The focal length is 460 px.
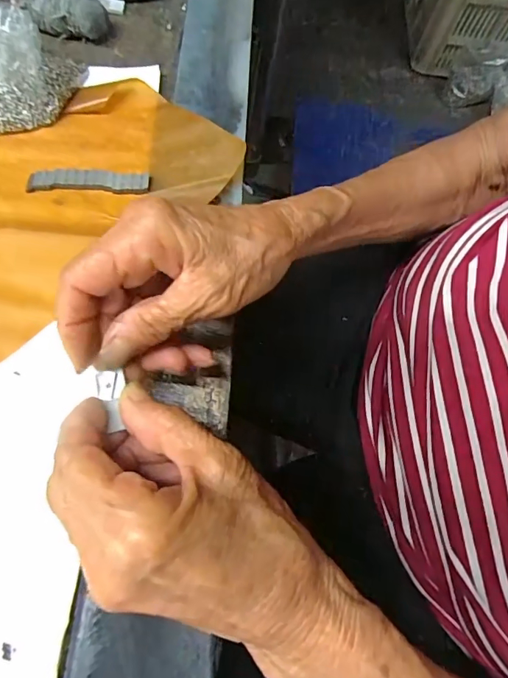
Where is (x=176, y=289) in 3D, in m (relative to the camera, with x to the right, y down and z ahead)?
(-0.033, -0.022, 0.197)

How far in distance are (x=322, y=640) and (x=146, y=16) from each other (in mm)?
425

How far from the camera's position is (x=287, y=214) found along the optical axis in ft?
0.724

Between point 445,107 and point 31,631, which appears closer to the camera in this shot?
point 31,631

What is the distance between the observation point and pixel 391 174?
271 millimetres

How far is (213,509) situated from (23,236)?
0.619 ft

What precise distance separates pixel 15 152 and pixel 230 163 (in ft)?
0.469

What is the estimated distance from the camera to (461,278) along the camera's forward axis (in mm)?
247

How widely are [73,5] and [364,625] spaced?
16.02 inches

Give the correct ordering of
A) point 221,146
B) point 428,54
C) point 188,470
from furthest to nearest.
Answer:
point 428,54 → point 221,146 → point 188,470

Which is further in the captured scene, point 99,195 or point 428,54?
point 428,54

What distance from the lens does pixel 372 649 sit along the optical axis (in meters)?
0.169

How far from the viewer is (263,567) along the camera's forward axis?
0.518ft

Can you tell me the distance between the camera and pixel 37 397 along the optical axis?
0.761ft

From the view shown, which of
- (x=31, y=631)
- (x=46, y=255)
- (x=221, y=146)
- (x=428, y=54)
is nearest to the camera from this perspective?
(x=31, y=631)

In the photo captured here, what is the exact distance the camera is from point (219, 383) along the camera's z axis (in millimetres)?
250

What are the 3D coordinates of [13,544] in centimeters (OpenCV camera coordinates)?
(-10.8, 9.1, 21.2)

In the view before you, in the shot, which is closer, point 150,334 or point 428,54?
point 150,334

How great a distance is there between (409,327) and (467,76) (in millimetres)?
1385

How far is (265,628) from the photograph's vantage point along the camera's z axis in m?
0.162

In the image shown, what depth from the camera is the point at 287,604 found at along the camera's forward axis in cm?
16.1

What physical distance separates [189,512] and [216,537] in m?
0.012

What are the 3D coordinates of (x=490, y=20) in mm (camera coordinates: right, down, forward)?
(632, -853, 1207)
